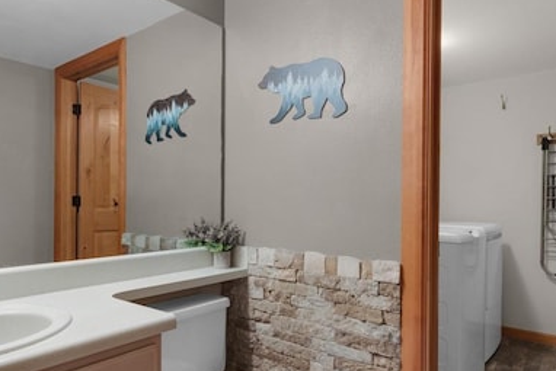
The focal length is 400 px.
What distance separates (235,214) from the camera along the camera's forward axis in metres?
2.11

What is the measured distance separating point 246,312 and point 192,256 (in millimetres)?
400

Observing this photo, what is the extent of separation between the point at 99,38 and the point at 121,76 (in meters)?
0.17

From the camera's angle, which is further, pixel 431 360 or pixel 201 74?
pixel 201 74

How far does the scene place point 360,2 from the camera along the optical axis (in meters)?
1.76

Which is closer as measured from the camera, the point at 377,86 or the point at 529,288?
the point at 377,86

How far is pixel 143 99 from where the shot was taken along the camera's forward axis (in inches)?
75.4

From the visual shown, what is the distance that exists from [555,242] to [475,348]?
1647mm

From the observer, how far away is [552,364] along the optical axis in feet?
10.1

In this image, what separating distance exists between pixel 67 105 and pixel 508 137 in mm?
3693

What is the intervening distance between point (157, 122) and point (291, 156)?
2.24 ft

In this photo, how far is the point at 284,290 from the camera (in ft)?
6.24

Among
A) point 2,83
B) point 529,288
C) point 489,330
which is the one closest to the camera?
point 2,83

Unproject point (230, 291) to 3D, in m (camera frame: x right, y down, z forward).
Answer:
(-0.25, 0.57, 2.09)

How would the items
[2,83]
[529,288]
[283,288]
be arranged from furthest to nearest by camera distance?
[529,288] > [283,288] > [2,83]

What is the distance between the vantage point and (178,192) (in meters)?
2.04

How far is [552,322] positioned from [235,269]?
313cm

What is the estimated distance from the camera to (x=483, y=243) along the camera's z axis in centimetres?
271

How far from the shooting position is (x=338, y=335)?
1.72m

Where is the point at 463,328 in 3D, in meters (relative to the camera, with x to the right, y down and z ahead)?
(1.07, 0.83, 2.31)

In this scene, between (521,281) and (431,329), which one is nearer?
(431,329)

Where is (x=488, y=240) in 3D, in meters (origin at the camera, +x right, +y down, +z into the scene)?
(1.51, 0.41, 2.93)

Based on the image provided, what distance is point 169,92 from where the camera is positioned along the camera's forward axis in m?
2.04
